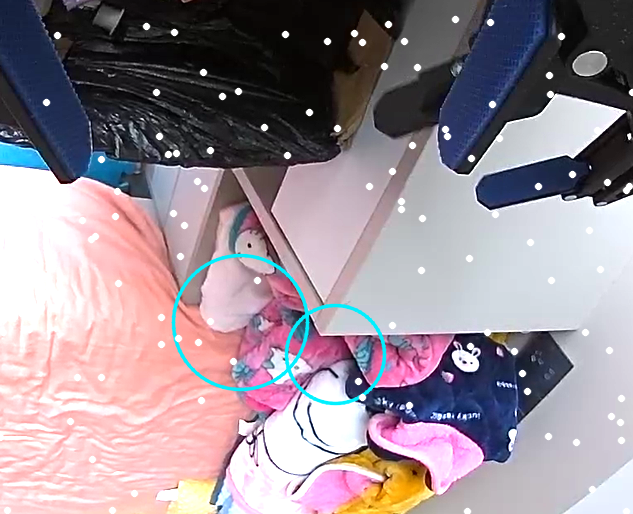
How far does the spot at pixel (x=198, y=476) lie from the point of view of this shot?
113.3 centimeters.
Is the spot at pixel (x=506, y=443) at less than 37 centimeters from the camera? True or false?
False.
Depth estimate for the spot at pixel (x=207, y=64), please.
46.9 centimeters.
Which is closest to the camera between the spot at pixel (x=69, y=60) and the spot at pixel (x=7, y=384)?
The spot at pixel (x=69, y=60).
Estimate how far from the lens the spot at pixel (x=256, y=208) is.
60.0 centimeters.
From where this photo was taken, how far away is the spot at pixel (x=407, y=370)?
63.6 centimeters.
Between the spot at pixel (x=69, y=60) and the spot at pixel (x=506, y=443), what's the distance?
77.0 centimeters.
